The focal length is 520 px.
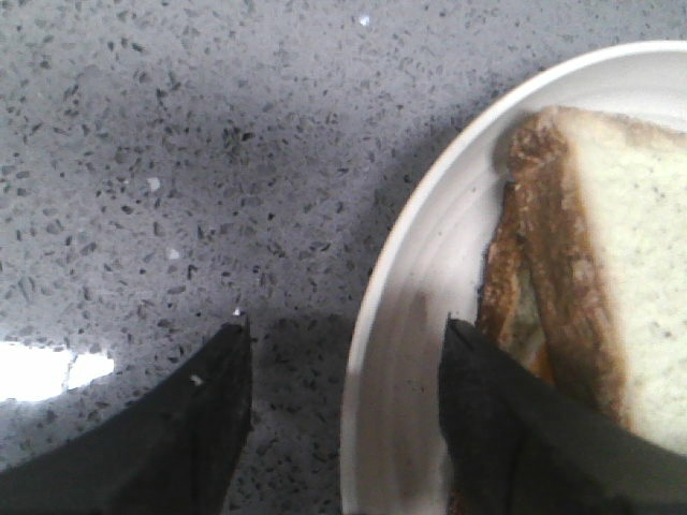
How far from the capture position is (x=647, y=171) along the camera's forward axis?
0.121 m

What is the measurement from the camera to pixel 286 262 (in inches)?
5.30

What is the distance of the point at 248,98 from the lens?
13.6 centimetres

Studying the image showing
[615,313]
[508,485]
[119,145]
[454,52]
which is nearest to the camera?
[508,485]

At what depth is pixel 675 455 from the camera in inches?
2.70

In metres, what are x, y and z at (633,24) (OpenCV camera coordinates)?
(0.092, -0.066, 0.168)

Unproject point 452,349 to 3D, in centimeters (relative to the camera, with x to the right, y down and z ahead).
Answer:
(2.2, 2.4, 10.9)

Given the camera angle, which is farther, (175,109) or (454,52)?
(454,52)

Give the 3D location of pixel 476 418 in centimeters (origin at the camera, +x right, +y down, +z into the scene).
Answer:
(2.4, 3.3, 9.5)

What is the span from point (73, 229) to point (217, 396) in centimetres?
5.9

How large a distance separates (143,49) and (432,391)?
4.46 inches

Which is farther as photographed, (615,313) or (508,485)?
(615,313)

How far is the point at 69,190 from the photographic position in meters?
0.123

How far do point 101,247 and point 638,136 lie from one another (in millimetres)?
129

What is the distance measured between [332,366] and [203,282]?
0.128ft

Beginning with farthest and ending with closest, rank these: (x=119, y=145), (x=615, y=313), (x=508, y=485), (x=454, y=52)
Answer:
(x=454, y=52) → (x=119, y=145) → (x=615, y=313) → (x=508, y=485)

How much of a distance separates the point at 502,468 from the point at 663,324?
0.049 metres

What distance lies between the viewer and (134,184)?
127mm

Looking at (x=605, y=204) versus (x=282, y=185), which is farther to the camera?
(x=282, y=185)

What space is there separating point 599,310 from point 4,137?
5.29 inches

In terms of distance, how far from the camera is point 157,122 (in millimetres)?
129

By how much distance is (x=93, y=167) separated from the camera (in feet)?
0.410

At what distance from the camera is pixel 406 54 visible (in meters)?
0.148
